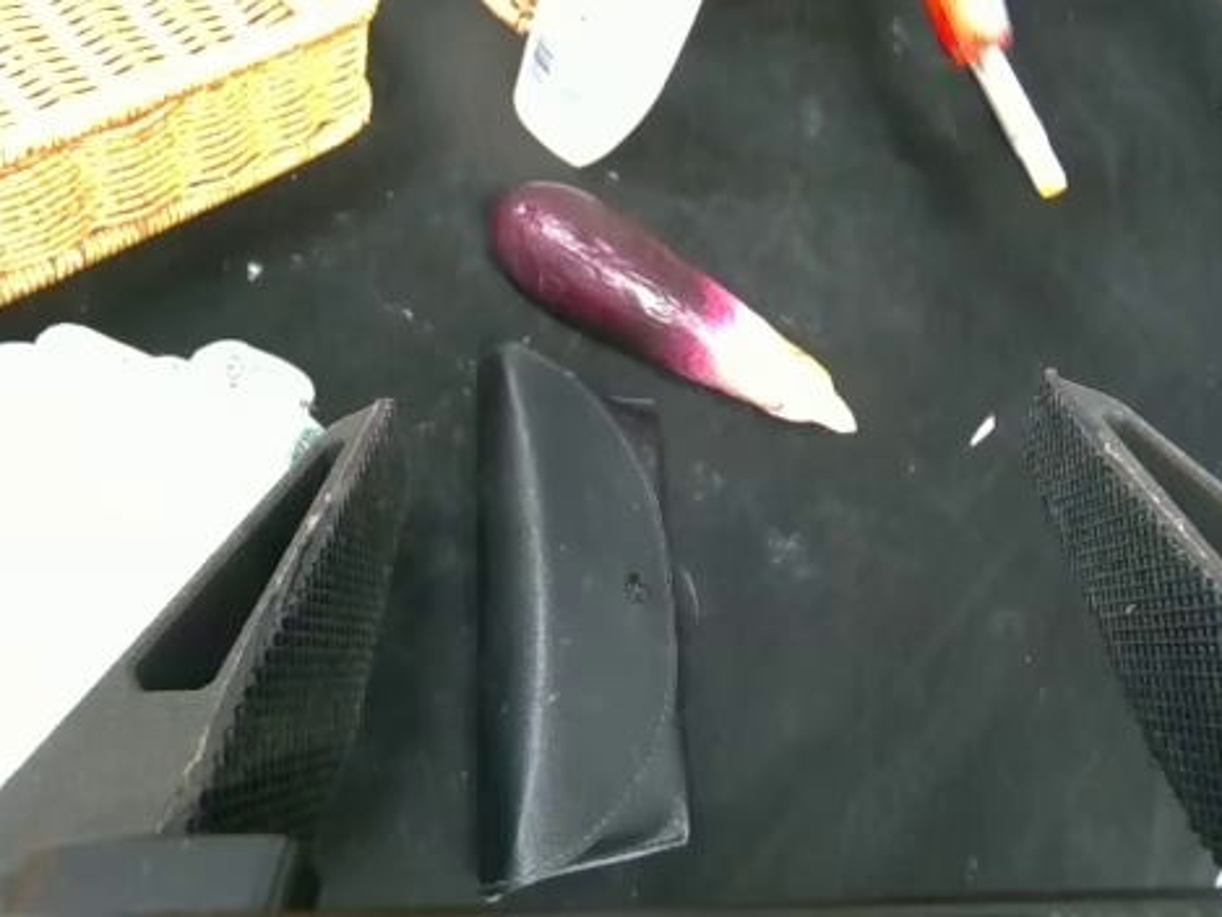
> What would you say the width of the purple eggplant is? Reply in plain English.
Probably around 39 mm.
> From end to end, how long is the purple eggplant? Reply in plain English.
Around 177 mm long.
